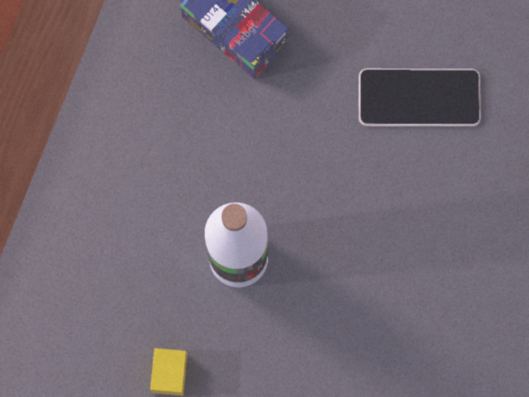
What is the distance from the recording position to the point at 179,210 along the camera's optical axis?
295.5 centimetres

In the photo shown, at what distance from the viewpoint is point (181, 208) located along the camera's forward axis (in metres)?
2.956

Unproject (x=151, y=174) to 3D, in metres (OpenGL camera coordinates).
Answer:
(-0.147, 0.032, -2.965)

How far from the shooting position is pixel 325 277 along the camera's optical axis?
115.64 inches

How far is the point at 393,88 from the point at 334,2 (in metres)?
0.143

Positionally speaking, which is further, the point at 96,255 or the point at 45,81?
the point at 45,81

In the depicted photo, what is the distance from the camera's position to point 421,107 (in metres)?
2.971

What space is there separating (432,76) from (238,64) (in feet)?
0.838

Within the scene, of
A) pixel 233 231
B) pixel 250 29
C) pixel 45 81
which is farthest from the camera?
pixel 45 81

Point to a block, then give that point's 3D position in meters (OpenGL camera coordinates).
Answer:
(169, 371), at (-0.121, -0.219, -2.875)

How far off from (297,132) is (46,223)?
34.8cm

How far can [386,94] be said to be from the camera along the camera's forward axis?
9.758ft

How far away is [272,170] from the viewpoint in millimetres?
2964

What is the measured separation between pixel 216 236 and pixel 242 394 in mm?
275

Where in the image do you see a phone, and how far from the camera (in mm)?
(419, 98), 2973 mm

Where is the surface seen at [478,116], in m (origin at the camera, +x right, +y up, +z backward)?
(0.279, 0.108, -2.968)

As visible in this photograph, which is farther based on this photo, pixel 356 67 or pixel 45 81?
pixel 45 81

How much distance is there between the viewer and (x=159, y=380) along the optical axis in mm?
2873

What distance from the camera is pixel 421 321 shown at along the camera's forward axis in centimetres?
292.6
